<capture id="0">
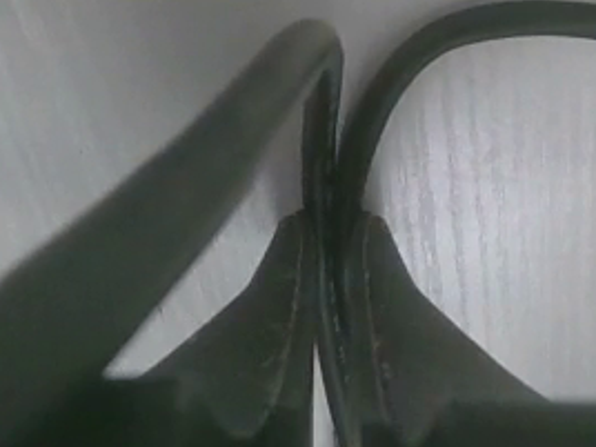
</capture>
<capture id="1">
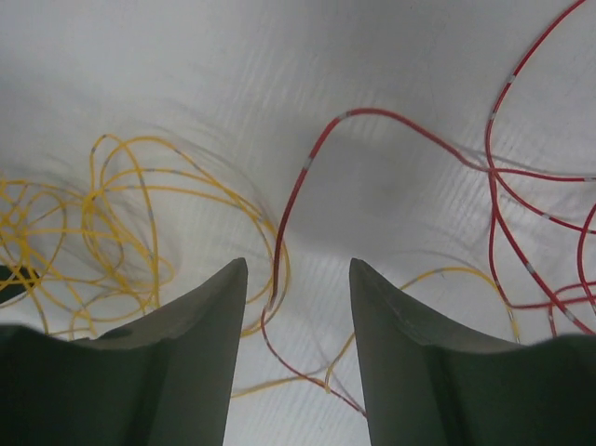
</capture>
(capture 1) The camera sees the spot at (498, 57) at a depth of 13.6 cm.
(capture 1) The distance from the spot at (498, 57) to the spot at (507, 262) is 8.4 cm.
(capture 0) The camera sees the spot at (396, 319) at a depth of 9.9 cm.
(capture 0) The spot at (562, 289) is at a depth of 16.6 cm.
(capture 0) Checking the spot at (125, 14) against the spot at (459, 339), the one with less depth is the spot at (459, 339).
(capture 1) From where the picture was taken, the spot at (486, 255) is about 15.9 cm away.
